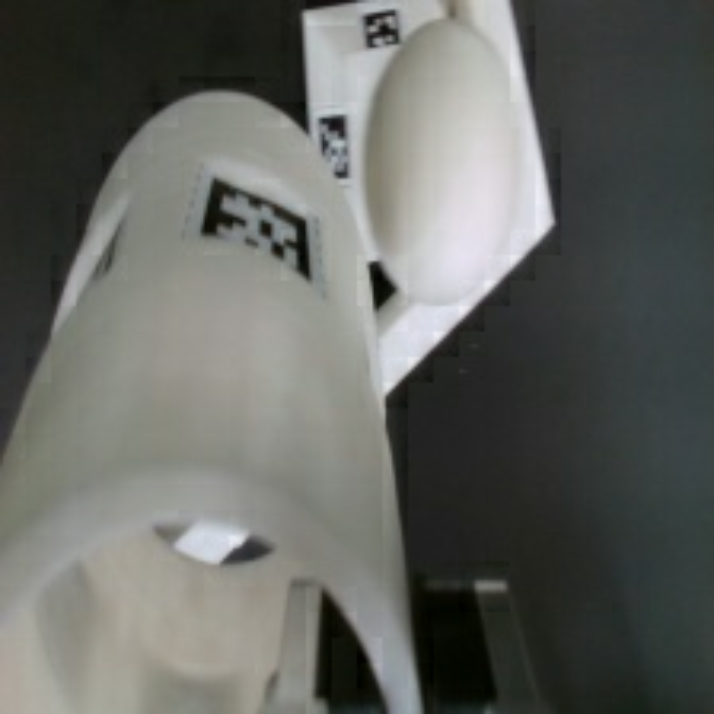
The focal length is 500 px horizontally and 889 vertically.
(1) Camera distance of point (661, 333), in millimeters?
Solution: about 362 millimeters
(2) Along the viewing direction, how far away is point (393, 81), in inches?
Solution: about 7.0 inches
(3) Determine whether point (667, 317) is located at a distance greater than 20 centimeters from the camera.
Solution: yes
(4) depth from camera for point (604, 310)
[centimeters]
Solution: about 35.2 centimeters
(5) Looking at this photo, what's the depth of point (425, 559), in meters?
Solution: about 0.361 meters
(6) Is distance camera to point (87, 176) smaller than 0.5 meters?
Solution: yes
